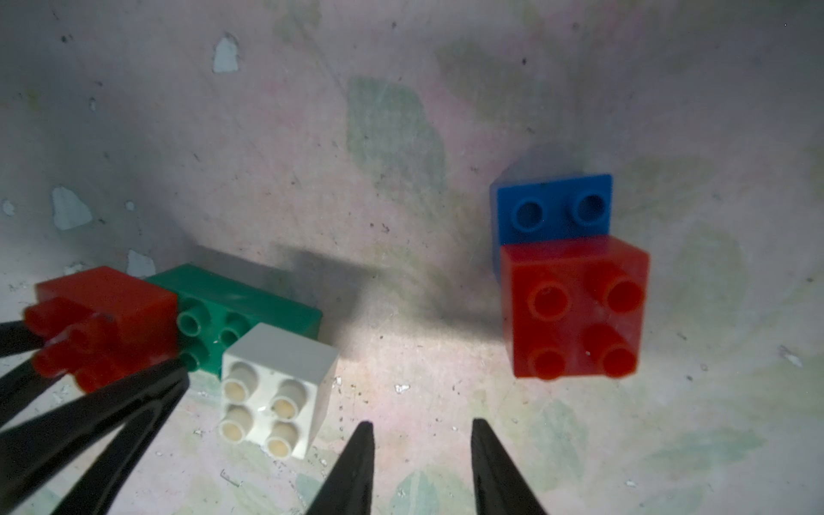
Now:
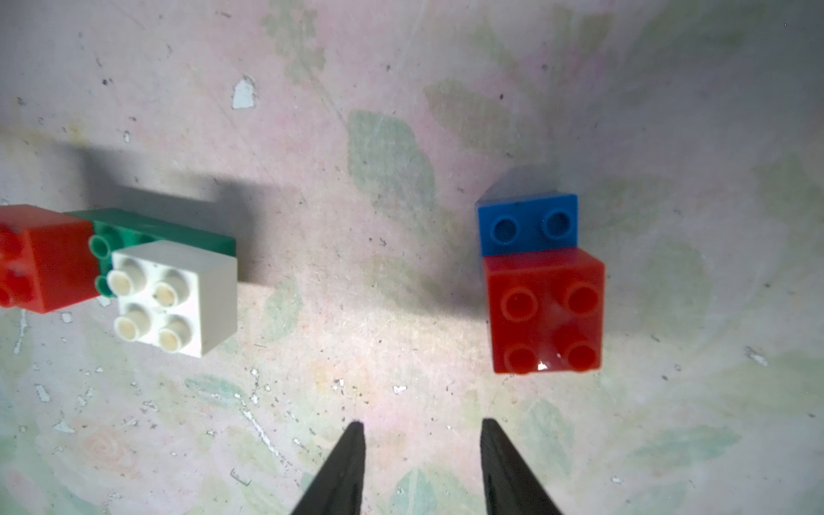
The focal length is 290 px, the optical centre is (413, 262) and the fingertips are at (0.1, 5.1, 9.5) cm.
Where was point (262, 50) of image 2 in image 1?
[247, 3]
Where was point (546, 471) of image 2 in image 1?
[557, 473]
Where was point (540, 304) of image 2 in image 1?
[573, 300]
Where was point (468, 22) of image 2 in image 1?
out of view
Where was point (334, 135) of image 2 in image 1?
[331, 105]
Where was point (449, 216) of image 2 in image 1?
[460, 200]
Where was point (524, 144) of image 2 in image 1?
[548, 118]
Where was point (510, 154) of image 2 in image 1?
[532, 129]
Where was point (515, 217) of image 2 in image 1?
[541, 200]
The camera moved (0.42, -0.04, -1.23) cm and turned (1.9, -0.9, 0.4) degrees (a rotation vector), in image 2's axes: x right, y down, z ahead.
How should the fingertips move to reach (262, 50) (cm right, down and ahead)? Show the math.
Same point in image 1: (247, 3)
Lens distortion: small
Without the rotation = (247, 3) rotated by (-1.9, 0.9, -0.4) degrees = (256, 23)
Disparity in y = 23 − 50 = -27 px
Pixels from centre = 23 − 262 = -239 px
Depth = (focal length × move down − pixels from centre × move ahead) ÷ disparity = (290 × (-0.04) − (-239) × (-1.23)) ÷ (-27) = (-11.6 − 293.97) ÷ (-27) = -305.57 ÷ (-27) = 11.3 cm
Right of the camera ≈ -5.9 cm
Down from the camera ≈ -7.8 cm
From the fingertips = (right, down, depth) − fingertips = (-5.9, -7.8, 11.3) − (0.1, 5.1, 9.5) = (-6.0, -12.9, 1.8) cm
If I closed now, would that point be between the fingertips? no
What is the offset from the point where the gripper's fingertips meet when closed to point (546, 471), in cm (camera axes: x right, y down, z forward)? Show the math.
Same point in image 1: (557, 473)
Lens distortion: small
Without the rotation = (557, 473) rotated by (-1.9, 0.9, -0.4) degrees = (568, 489)
Disparity in x = 568 − 546 = 22 px
Pixels from centre = 568 − 413 = 155 px
Depth = (focal length × move right − pixels from centre × move ahead) ÷ disparity = (290 × 0.42 − 155 × (-1.23)) ÷ 22 = (121.8 − (-190.65)) ÷ 22 = 312.45 ÷ 22 = 14.2 cm
Right of the camera ≈ 6.6 cm
Down from the camera ≈ 9.5 cm
From the fingertips = (right, down, depth) − fingertips = (6.6, 9.5, 14.2) − (0.1, 5.1, 9.5) = (6.5, 4.4, 4.7) cm
If I closed now, would that point be between the fingertips? no
